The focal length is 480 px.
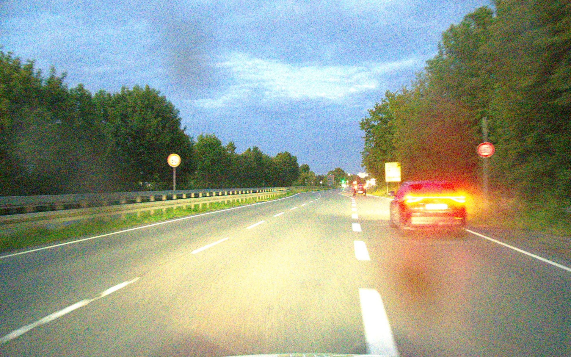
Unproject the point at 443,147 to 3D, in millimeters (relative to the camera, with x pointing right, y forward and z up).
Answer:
(14928, 46629, 2604)

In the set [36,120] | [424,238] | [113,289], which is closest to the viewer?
[113,289]

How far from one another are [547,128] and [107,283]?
22516 millimetres

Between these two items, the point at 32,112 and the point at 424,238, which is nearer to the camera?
the point at 424,238

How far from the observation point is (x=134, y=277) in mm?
7789

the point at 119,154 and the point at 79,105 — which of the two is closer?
the point at 79,105

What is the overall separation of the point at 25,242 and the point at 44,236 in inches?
70.7

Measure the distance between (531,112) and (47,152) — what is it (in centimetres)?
3461

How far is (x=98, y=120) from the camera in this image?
54562mm

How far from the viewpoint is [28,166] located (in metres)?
39.3

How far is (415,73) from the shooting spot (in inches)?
2299

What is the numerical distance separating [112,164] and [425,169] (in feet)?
114

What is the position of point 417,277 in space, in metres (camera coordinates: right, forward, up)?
(2.08, 7.85, -1.58)

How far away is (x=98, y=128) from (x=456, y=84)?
1290 inches

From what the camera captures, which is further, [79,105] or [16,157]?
[79,105]

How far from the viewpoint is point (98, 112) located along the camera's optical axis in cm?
5420

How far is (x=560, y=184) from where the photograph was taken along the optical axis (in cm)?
1975

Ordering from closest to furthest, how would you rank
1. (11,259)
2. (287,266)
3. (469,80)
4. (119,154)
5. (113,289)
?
(113,289)
(287,266)
(11,259)
(469,80)
(119,154)

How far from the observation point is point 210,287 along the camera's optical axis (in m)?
7.00

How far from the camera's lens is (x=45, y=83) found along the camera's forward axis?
135 feet

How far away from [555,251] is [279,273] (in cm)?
659

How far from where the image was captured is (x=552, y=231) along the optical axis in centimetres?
1486

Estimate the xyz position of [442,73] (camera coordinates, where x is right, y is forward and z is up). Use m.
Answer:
(12.79, 40.30, 8.18)
